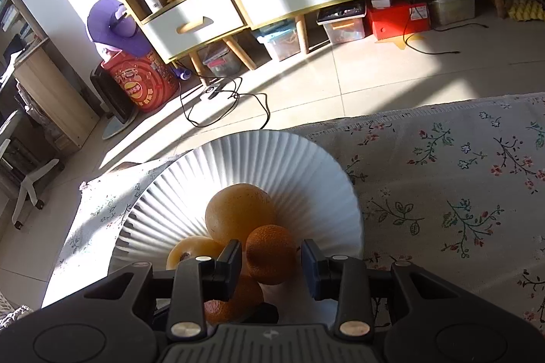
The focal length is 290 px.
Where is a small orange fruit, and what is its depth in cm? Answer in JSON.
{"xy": [271, 250], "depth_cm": 16.2}
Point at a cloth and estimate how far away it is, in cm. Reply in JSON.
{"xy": [469, 189], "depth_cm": 17.2}
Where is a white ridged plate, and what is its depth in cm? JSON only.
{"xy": [311, 193], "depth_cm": 19.6}
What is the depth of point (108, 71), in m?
1.10
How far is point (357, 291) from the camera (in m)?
0.07
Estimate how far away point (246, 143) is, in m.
0.24
